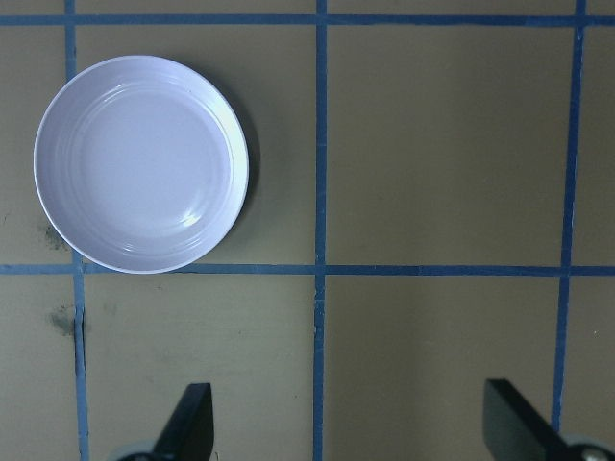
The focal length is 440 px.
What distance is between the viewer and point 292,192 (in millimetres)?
428

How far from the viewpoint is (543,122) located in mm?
419

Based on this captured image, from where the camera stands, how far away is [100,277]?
0.437 m

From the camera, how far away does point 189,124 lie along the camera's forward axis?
422 mm

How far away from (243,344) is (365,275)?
0.456 ft

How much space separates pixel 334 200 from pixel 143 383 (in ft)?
0.870

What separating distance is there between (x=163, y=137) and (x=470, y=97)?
0.960 ft

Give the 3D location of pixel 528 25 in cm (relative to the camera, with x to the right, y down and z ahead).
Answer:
(20.1, -18.9, 41.3)

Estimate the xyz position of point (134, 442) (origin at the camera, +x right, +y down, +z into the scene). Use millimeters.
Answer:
(-182, 218, 451)

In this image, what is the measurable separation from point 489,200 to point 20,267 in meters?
0.463

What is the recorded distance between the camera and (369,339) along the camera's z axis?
1.438 ft

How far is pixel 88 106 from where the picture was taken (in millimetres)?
413

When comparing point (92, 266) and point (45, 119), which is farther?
point (92, 266)

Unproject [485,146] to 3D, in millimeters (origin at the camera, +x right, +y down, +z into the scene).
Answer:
(164, -77, 422)

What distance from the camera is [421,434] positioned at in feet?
1.461

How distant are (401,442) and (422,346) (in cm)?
10.1

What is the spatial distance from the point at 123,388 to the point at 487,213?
399 mm

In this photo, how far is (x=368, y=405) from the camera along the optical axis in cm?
44.4

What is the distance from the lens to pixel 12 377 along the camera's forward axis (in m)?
0.447

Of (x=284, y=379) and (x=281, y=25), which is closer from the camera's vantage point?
(x=281, y=25)
